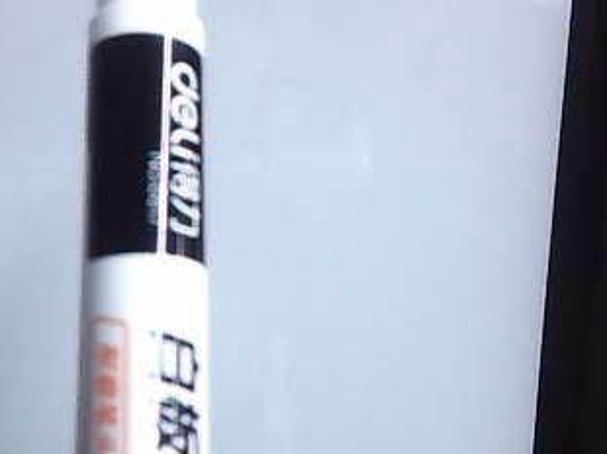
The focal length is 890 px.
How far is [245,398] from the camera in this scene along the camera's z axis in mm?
430

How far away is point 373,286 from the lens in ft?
1.343

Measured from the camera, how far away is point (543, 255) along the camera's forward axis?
404 millimetres

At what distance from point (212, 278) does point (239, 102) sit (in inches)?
3.25

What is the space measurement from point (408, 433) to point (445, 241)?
0.101 meters

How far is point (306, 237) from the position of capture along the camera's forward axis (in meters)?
0.401

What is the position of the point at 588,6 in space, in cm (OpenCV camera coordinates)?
(11.0, -8.5, 36.6)

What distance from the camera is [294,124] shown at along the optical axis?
0.384 meters

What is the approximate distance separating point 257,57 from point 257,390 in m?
0.159

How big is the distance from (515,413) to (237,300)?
0.145 meters

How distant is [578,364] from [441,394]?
0.206ft

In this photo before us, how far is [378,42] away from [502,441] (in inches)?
7.94

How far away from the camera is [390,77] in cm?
37.8

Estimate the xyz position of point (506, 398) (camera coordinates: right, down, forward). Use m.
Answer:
(0.096, 0.082, 0.429)

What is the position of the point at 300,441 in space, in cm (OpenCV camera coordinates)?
(-0.1, 10.7, 43.8)

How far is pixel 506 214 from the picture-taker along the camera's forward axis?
0.398 m

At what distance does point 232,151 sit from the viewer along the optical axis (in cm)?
38.8

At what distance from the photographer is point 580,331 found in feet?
1.347
